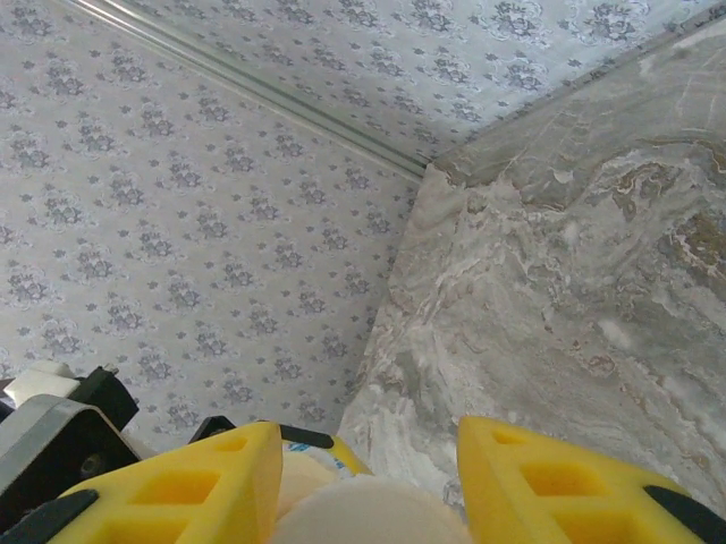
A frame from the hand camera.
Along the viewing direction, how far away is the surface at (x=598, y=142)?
Its depth is about 40.8 cm.
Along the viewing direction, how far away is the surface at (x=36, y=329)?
Its depth is about 61.0 cm.
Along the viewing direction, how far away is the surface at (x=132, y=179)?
Its depth is about 65.7 cm.
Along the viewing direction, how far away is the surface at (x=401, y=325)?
Its depth is about 63.6 cm.
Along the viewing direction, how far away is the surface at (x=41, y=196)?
Its depth is about 61.6 cm.
